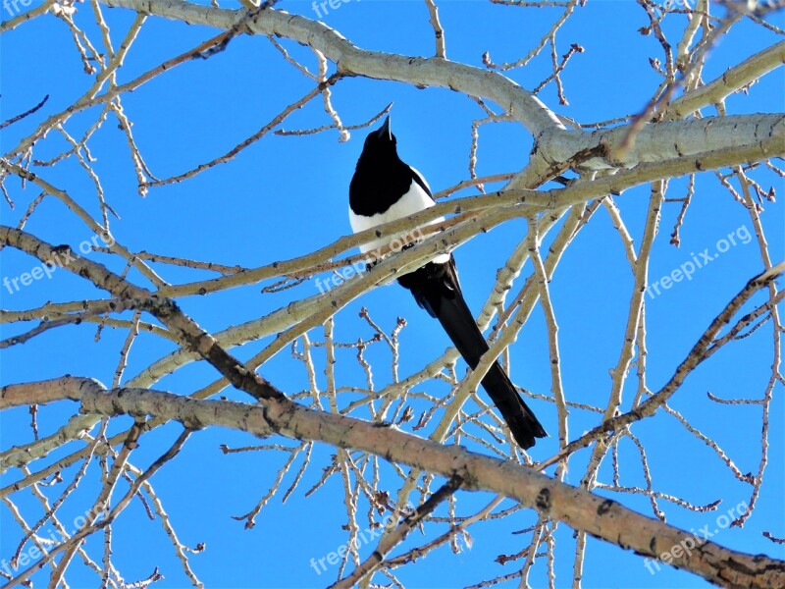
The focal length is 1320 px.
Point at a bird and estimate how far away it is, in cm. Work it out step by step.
Pixel: (432, 278)
Endpoints: (364, 145), (529, 446)
Size in the image = sqrt((529 - 364)^2 + (446 - 145)^2) = 343 px
Physical size ≈ 38.0 cm
Depth = focal length * physical size / size in the image = 1320 * 38.0 / 343 = 146.2 cm
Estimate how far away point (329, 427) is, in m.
0.839
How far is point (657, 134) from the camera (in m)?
0.960
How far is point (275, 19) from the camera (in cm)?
117.8
